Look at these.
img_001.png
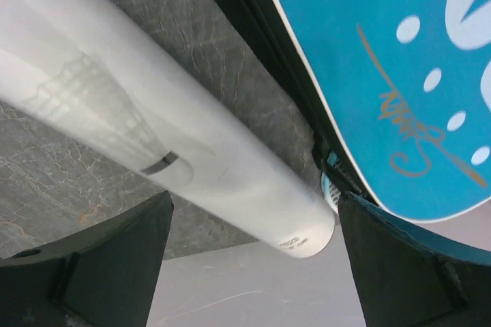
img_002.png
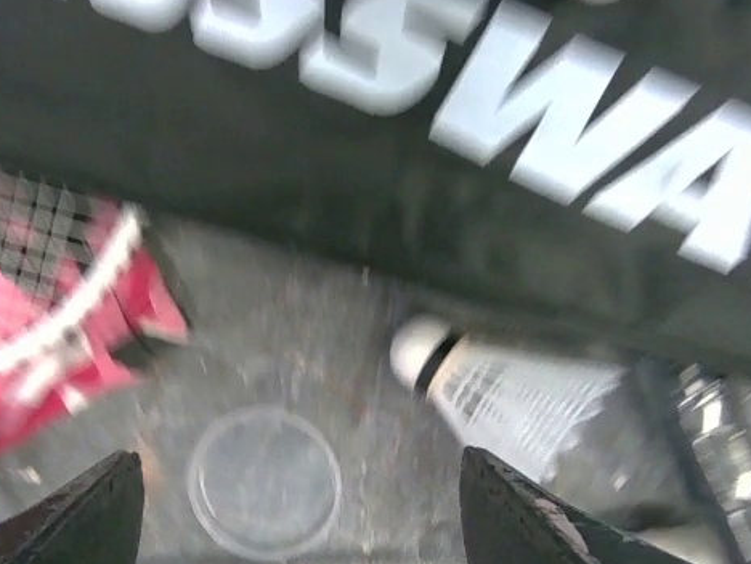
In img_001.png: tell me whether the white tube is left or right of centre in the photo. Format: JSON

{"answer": "left"}

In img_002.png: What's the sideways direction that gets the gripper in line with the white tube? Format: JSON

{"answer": "right"}

